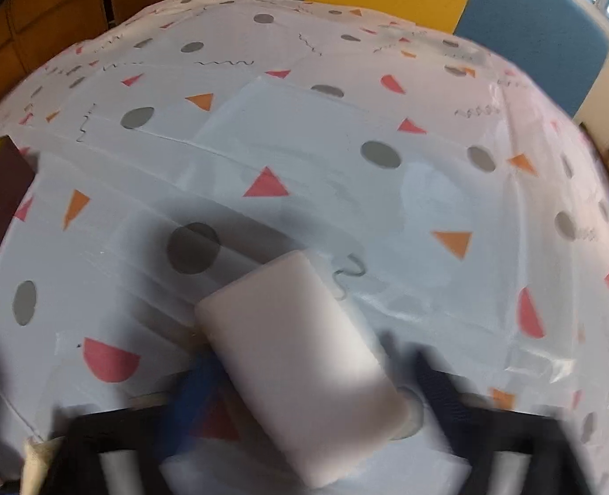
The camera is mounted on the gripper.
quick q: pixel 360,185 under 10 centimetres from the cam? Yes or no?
no
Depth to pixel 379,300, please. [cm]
14 centimetres
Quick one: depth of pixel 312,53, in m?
0.27 metres
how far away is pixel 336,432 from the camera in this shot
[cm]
9 centimetres
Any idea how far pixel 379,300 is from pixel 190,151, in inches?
6 inches
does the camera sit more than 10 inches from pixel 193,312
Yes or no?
no
